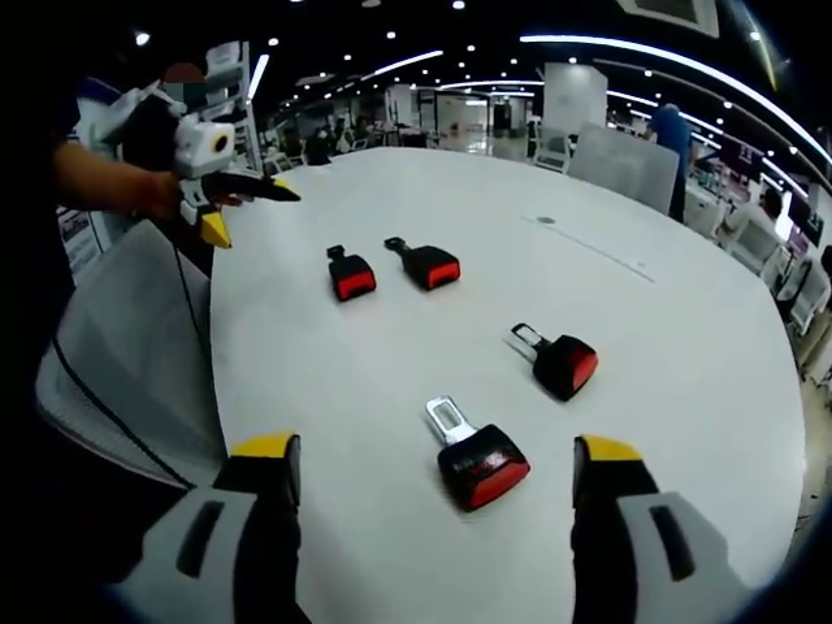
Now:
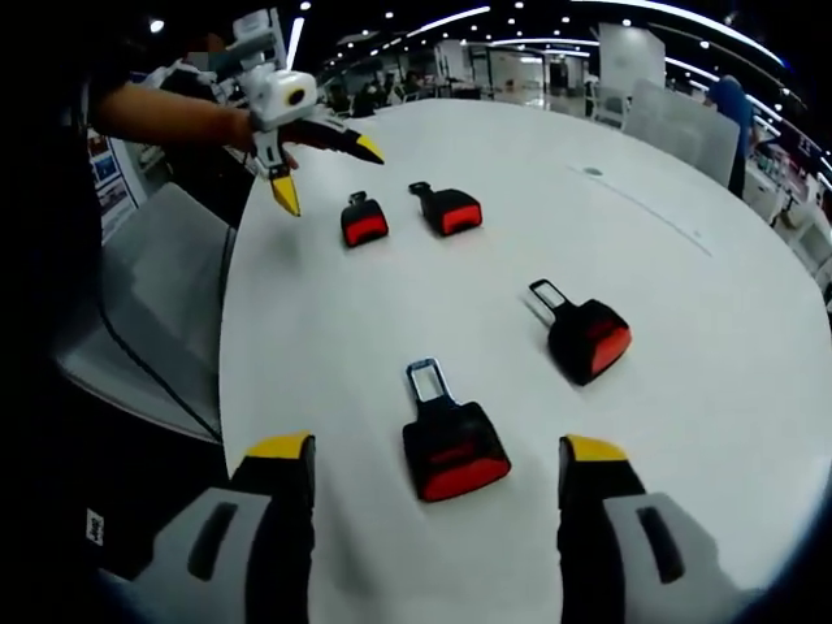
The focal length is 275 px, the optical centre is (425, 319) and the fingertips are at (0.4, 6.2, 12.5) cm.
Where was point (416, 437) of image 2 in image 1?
[448, 459]
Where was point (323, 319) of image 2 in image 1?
[331, 370]
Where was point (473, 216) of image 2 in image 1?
[454, 271]
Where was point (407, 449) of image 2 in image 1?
[443, 471]
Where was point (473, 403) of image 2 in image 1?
[491, 425]
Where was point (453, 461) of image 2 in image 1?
[484, 473]
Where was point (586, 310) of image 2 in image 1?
[561, 343]
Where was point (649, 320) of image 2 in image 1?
[614, 348]
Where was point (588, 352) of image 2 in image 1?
[569, 374]
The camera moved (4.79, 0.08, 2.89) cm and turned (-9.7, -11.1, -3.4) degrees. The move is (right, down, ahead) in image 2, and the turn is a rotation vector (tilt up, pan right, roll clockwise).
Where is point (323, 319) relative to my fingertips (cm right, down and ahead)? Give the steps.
Same point in image 1: (331, 370)
Lens distortion: small
Corrected for the turn = (331, 370) rotated by (9.7, 11.1, 3.4) degrees = (387, 318)
Disparity in x = 387 - 323 = 64 px
Pixels from centre = 387 - 425 = -38 px
Depth = (focal length * move right - pixels from centre * move ahead) / disparity = (275 * 4.79 - (-38) * 2.89) / 64 = (1317.25 - (-109.82)) / 64 = 1427.07 / 64 = 22.3 cm
Right of the camera: about -8.7 cm
Down from the camera: about 0.0 cm
Offset = (right, down, depth) - fingertips = (-8.7, 0.0, 22.3) - (0.4, 6.2, 12.5) = (-9.1, -6.2, 9.8) cm
Would the fingertips close on that exact spot? no
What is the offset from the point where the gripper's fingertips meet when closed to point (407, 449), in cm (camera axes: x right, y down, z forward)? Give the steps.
Same point in image 1: (443, 471)
Lens distortion: noticeable, but triangulation still works here
Corrected for the turn = (443, 471) rotated by (9.7, 11.1, 3.4) degrees = (487, 420)
Disparity in x = 487 - 407 = 80 px
Pixels from centre = 487 - 425 = 62 px
Depth = (focal length * move right - pixels from centre * move ahead) / disparity = (275 * 4.79 - 62 * 2.89) / 80 = (1317.25 - 179.18) / 80 = 1138.07 / 80 = 14.2 cm
Right of the camera: about -1.0 cm
Down from the camera: about 7.3 cm
Offset = (right, down, depth) - fingertips = (-1.0, 7.3, 14.2) - (0.4, 6.2, 12.5) = (-1.4, 1.1, 1.7) cm
Would the fingertips close on that exact spot? no
